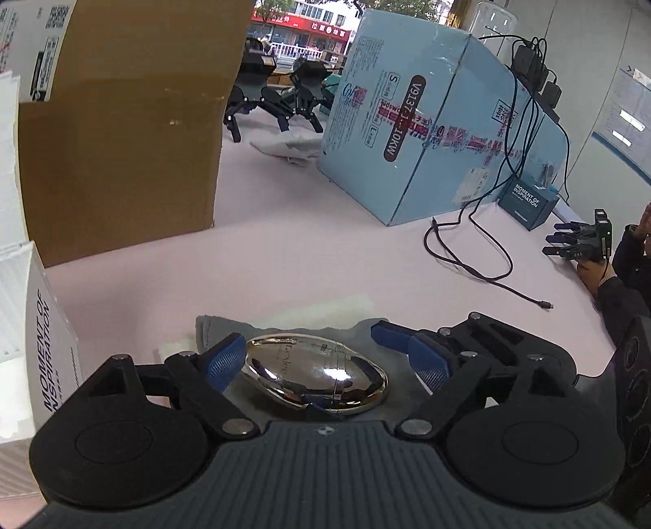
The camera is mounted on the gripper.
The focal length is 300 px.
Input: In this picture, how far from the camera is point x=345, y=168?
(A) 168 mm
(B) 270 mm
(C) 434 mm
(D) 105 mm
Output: C
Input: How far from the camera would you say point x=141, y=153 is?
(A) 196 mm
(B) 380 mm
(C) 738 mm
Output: A
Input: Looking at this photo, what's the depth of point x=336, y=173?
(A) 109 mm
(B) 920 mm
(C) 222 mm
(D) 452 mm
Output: D
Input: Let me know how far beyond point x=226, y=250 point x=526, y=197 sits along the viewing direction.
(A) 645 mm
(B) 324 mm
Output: B
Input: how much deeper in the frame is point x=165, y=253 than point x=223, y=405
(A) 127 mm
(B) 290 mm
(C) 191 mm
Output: C
